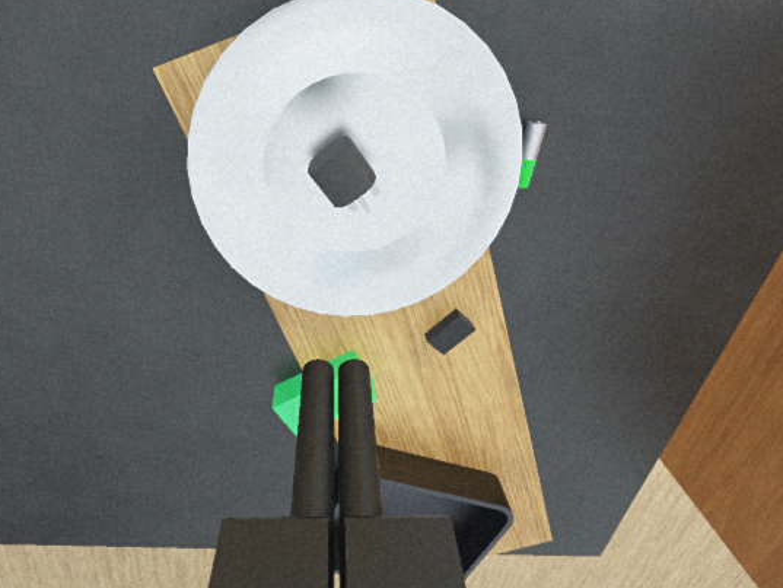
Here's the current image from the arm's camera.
Still short of the charger after the jaws advance 10cm straight ahead? Return a boolean.
=> True
What's the forward offset of the battery from the fingertips along the tool axis? Roughly is fine.
=> 27cm.
how far is the hand from the plate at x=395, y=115 at the finger tips
Roughly is fine.
=> 28cm.
Is the gripper going to be short of the block at x=449, y=331 even after moving 10cm in the direction it points? Return a boolean.
=> True
How far would the fingers have to move in a straight line to touch pixel x=140, y=149? Roughly is fine.
=> 31cm.
Relative to the gripper, is the block at x=449, y=331 on the left? Return a boolean.
=> False
